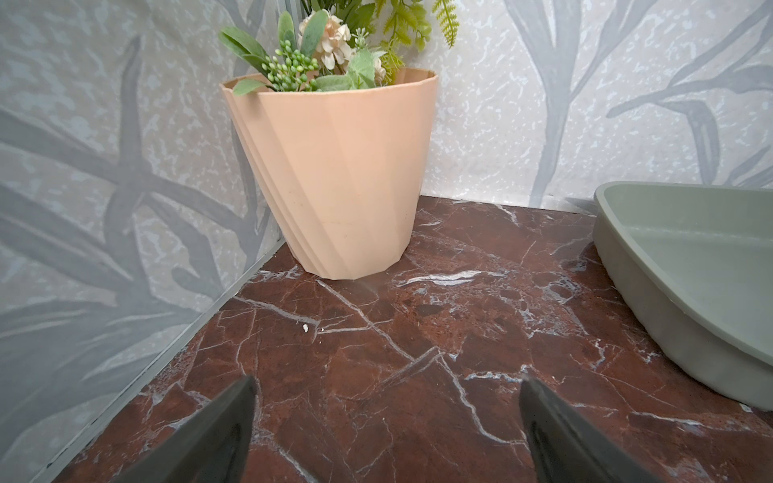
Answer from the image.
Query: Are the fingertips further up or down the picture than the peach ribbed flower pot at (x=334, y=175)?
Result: down
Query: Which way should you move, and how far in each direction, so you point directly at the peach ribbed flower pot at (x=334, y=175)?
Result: left 1.6 inches, up 1.3 inches
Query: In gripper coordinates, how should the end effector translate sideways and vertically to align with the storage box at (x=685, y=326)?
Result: right 8.5 inches, down 2.1 inches
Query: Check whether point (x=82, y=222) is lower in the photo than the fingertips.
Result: no
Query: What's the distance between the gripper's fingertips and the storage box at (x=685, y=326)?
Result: roughly 9.4 inches
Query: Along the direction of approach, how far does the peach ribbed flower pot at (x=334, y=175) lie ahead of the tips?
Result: roughly 6.0 inches
